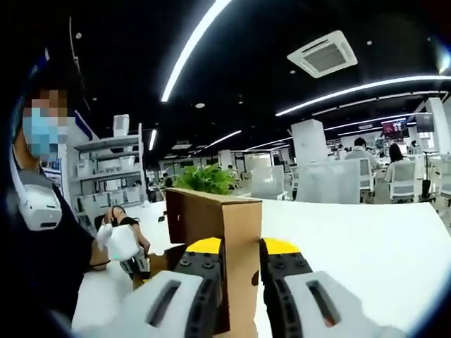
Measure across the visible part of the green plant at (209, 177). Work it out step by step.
Physical span ≈ 27.6 cm
Opposite edges: (184, 173), (233, 182)
Span in pixels = √((233 − 184)² + (182 − 173)²) = 50 px
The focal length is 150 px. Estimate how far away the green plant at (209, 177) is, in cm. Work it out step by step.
Distance = focal length × physical span / span in pixels = 150 × 27.6 / 50 = 82.8 cm
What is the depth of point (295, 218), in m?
0.653
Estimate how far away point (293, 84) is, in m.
2.507
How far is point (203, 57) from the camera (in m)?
1.716
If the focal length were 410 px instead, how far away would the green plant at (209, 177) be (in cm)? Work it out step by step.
Distance = focal length × physical span / span in pixels = 410 × 27.6 / 50 = 226.3 cm
